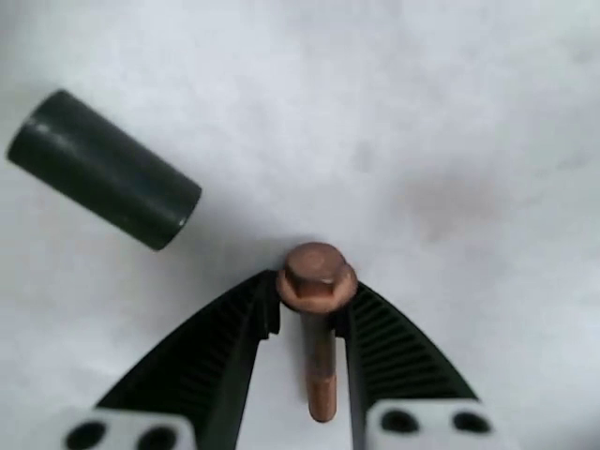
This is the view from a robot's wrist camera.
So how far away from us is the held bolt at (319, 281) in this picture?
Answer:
approx. 10.8 centimeters
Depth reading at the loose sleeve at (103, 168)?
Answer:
approx. 10.0 centimeters
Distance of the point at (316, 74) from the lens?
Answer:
approx. 10.1 centimeters
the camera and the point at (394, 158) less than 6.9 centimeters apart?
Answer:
nope
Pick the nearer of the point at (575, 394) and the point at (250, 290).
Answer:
the point at (250, 290)
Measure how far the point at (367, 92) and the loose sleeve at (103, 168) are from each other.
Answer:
approx. 6.5 centimeters
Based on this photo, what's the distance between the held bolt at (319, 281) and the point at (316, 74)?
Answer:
approx. 5.1 centimeters
